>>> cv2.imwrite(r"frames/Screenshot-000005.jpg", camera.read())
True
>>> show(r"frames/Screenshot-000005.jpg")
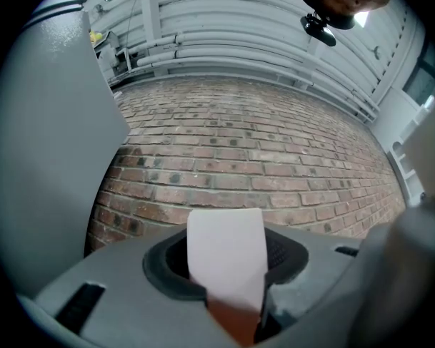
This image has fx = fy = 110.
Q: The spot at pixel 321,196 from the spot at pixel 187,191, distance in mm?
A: Approximately 502 mm.
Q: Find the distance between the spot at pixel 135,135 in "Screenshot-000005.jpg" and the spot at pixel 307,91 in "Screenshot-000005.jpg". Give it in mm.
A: Looks like 1898 mm.
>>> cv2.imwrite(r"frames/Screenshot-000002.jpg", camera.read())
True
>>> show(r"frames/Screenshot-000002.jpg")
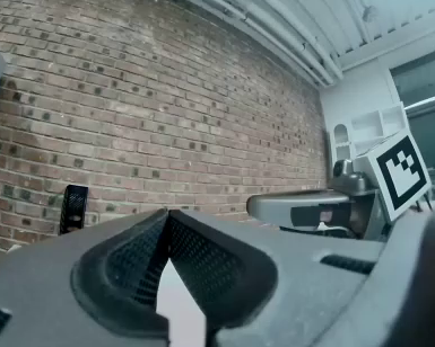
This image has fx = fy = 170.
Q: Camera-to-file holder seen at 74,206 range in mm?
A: The depth is 552 mm.
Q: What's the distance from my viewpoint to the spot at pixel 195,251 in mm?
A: Its depth is about 95 mm.
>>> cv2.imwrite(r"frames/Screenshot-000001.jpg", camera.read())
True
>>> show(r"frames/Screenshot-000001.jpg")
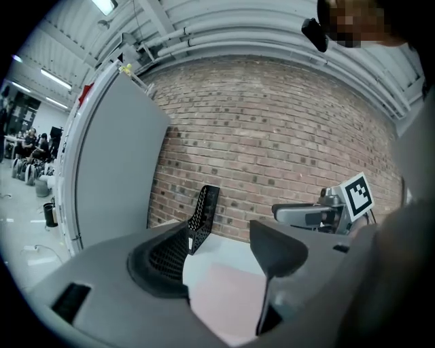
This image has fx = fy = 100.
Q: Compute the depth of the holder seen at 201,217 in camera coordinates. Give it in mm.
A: Its depth is about 626 mm.
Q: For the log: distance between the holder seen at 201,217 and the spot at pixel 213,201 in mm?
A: Best guess: 134 mm.
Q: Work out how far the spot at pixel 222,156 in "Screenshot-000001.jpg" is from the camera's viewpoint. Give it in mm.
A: The depth is 664 mm.
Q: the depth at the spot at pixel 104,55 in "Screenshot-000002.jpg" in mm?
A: Somewhere near 574 mm.
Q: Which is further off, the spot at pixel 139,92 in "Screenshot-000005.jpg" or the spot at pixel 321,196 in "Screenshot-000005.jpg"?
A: The spot at pixel 139,92 in "Screenshot-000005.jpg" is the more distant one.
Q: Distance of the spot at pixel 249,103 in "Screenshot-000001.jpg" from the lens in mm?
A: The camera is 670 mm from the spot at pixel 249,103 in "Screenshot-000001.jpg".
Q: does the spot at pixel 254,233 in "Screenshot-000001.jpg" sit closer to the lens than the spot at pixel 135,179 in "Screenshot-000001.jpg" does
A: Yes.
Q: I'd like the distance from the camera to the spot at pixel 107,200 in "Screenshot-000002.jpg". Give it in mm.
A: It's about 653 mm away.
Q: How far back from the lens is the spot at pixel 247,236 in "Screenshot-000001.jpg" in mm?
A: That's 570 mm.
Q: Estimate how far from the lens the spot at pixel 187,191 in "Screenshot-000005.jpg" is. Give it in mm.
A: I'd say 330 mm.
